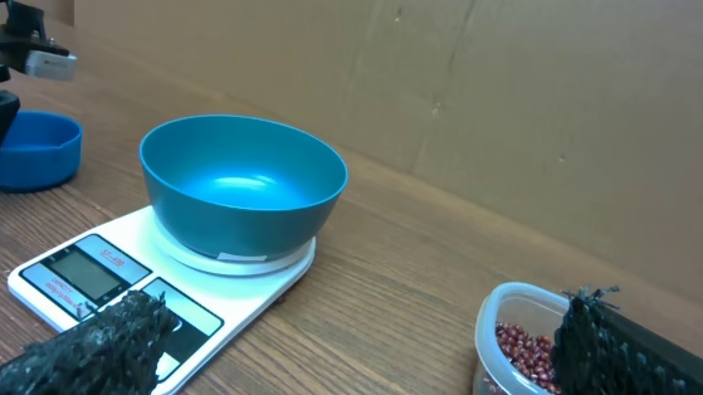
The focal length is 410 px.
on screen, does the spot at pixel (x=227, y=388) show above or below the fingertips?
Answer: Below.
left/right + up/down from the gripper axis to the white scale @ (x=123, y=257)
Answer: 18.8 cm to the left, 12.2 cm down.
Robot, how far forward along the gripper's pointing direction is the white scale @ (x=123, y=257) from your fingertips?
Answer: 18.1 cm.
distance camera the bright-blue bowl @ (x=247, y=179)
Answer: 41.4 cm.
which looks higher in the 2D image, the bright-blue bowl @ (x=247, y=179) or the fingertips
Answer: The bright-blue bowl @ (x=247, y=179).
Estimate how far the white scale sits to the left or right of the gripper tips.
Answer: 18.8 cm to the left.
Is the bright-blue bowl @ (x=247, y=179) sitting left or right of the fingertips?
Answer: Left.
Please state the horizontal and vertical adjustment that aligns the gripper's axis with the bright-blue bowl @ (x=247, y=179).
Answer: 12.4 cm to the left, 11.2 cm down.
